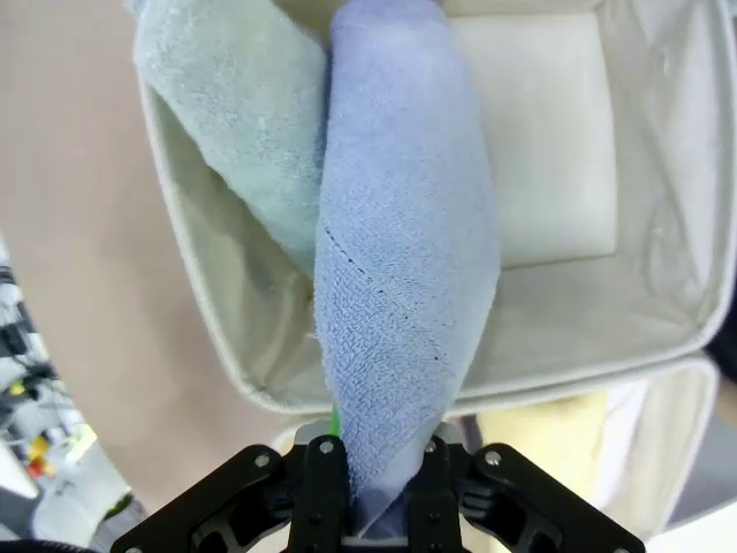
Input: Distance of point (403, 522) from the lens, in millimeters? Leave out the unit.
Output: 89
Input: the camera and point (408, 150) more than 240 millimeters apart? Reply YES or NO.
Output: NO
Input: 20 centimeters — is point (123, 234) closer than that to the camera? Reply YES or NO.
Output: NO
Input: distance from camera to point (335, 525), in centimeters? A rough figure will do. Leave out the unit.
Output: 8
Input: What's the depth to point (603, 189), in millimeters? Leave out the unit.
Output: 281
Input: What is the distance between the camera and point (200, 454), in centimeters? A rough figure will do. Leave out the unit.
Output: 44
